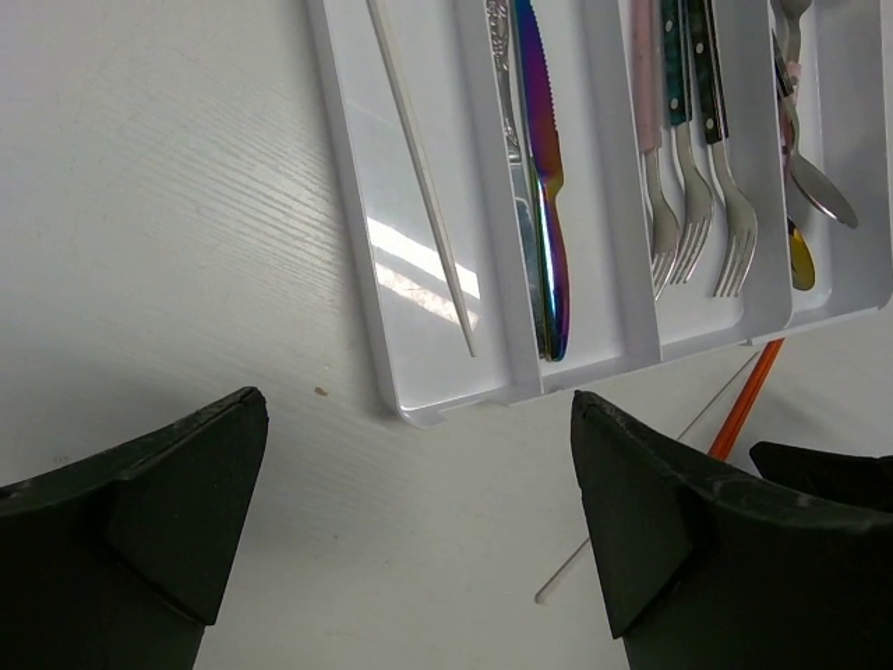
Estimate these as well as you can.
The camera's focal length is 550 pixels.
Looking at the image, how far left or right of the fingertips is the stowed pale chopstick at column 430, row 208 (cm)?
Right 0.1 cm
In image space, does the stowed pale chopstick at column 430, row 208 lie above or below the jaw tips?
Above
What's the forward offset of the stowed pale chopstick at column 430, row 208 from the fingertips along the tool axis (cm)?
Around 16.1 cm
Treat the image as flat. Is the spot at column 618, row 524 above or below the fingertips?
Below
